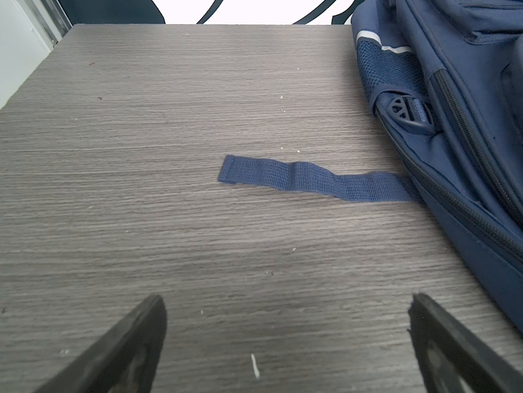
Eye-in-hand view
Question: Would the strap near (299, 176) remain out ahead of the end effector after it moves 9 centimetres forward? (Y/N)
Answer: Y

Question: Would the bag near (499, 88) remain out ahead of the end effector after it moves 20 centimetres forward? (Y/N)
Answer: N

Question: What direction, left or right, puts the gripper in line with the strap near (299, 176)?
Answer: right

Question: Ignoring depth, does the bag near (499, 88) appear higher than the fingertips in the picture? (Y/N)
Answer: Y

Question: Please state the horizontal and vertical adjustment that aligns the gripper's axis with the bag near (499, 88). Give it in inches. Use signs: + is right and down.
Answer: 6.3, -2.1

